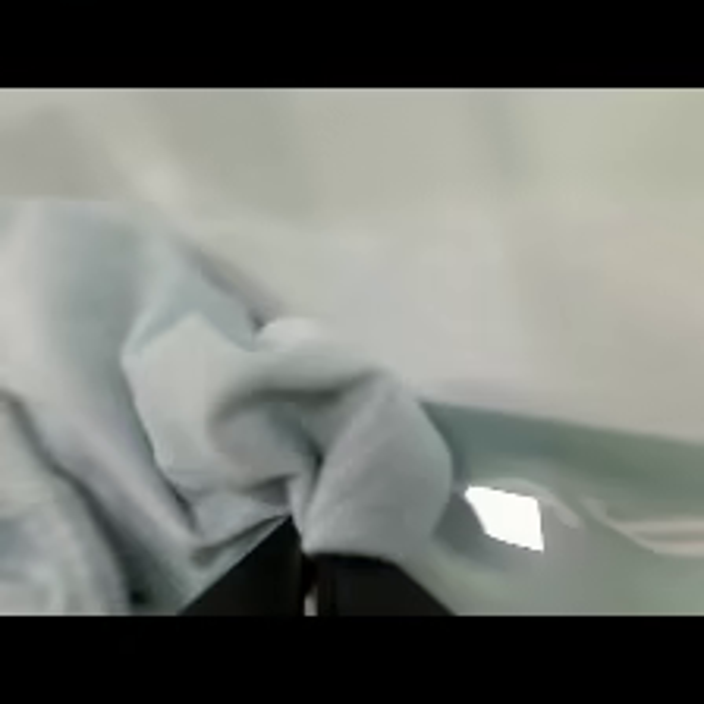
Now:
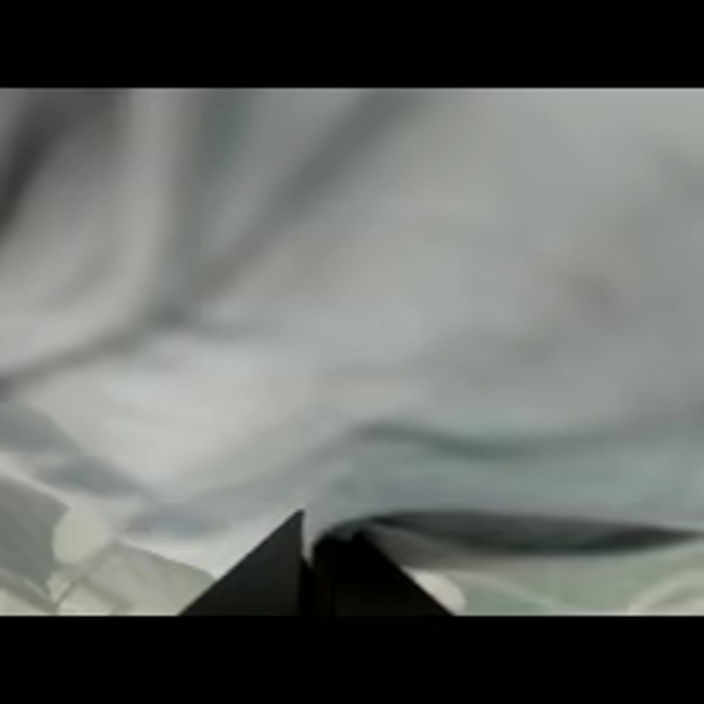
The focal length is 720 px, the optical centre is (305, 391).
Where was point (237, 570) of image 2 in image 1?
on the gripper
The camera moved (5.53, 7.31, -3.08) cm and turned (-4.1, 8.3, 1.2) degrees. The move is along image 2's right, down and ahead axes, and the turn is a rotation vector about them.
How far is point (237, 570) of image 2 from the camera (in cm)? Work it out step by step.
In image 1: it moves with the camera, so can't triangulate
Depth by eye ≈ 15.2 cm
